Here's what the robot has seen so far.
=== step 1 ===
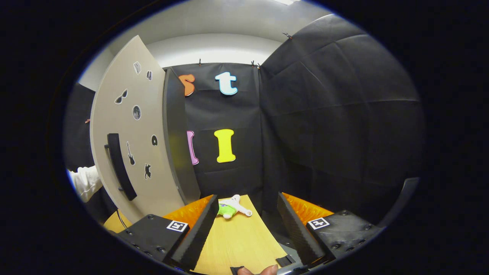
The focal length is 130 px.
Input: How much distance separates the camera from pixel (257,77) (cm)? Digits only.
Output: 106.2
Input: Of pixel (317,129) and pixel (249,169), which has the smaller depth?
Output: pixel (317,129)
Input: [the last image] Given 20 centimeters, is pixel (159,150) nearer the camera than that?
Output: no
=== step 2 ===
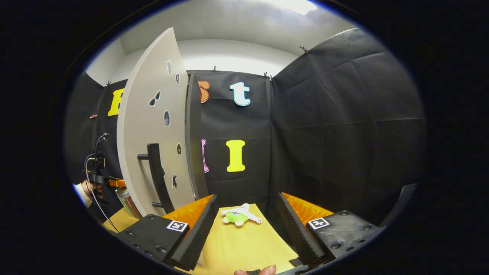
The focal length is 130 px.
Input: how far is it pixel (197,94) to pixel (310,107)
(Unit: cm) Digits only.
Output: 66.9
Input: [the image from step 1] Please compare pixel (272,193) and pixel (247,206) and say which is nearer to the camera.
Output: pixel (247,206)
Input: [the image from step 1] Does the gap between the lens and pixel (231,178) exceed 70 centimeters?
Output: yes
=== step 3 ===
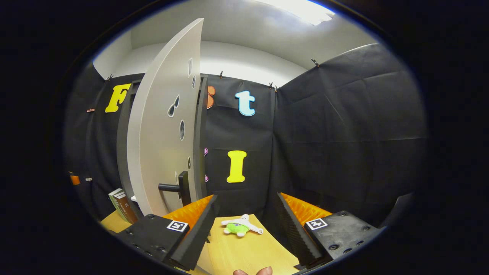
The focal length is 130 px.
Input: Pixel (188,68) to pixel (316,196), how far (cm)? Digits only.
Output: 90.8
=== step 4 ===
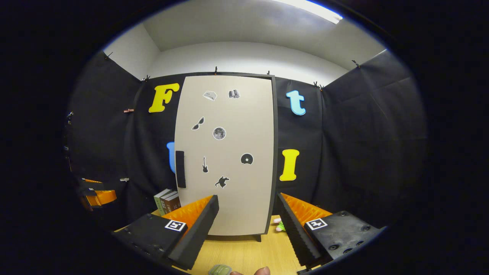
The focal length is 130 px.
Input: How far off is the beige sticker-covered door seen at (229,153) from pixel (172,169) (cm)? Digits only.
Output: 54.2
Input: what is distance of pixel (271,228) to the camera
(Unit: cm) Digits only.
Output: 56.2
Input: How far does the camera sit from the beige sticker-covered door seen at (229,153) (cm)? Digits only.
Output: 39.0
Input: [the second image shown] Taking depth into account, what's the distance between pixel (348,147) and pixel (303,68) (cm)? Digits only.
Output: 65.9
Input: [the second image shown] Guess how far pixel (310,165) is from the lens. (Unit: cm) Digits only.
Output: 68.2
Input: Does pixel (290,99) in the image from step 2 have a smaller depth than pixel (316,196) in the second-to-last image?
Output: no
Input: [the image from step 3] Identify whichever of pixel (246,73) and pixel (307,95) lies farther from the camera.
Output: pixel (246,73)
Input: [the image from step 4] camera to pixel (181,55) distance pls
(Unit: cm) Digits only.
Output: 88.4
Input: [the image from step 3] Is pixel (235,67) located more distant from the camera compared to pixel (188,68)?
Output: yes
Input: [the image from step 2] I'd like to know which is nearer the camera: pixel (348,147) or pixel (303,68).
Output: pixel (348,147)
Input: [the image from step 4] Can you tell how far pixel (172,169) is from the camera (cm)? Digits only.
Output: 68.2
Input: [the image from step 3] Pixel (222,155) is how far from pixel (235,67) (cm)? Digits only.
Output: 98.9
